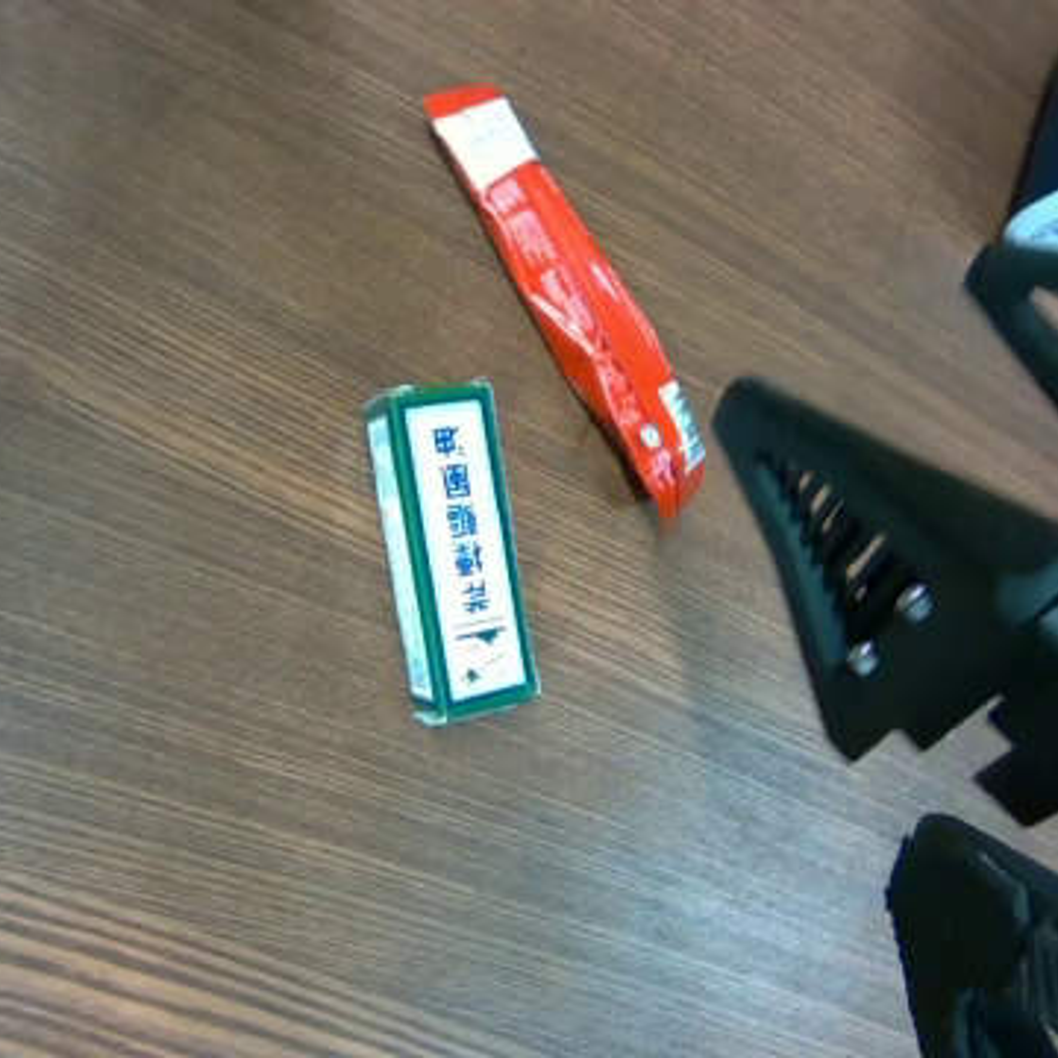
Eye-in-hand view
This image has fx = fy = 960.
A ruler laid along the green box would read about 9.3 centimetres.
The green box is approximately 3.6 centimetres in width.
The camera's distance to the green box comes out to 27.1 centimetres.
